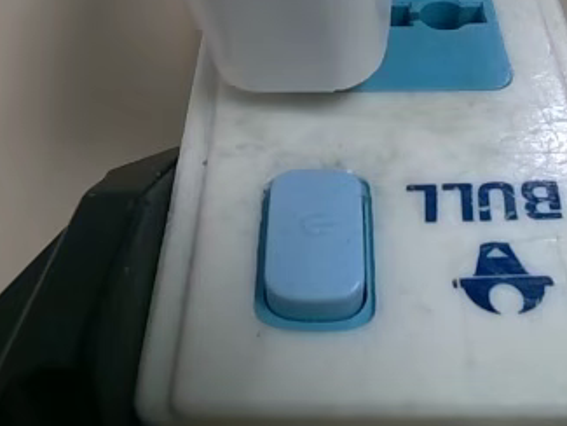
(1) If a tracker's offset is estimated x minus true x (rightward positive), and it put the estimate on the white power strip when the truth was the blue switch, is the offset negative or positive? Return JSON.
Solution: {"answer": "positive"}
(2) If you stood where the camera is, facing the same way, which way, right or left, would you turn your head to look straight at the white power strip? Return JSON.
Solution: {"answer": "right"}
